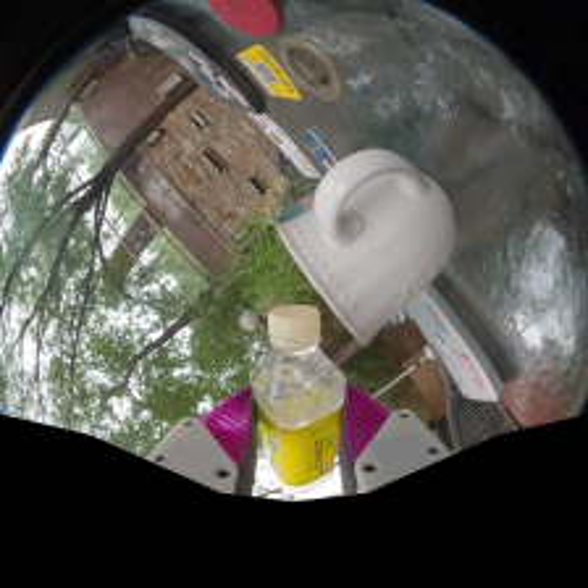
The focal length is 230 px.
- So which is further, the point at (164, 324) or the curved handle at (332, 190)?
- the point at (164, 324)
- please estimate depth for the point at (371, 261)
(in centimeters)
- ~11.7 cm
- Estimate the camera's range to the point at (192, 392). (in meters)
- ~3.051 m
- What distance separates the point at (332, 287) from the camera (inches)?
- ~4.7 in
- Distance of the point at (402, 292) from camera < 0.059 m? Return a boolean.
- false
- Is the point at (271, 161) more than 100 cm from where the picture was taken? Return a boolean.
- true
